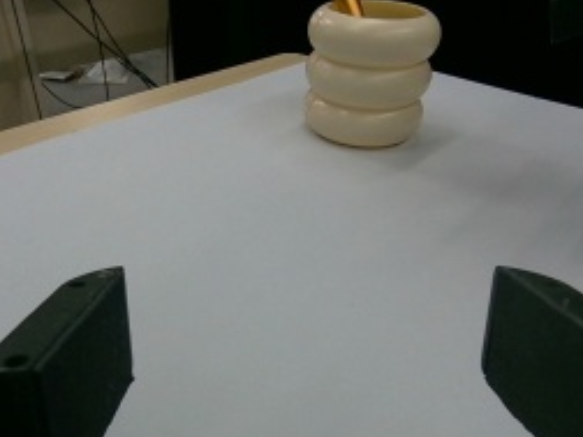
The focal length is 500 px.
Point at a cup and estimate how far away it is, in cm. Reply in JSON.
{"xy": [369, 70], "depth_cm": 38.1}
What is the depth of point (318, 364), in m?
0.234
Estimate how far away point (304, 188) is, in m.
0.369
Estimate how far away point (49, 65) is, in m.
1.603
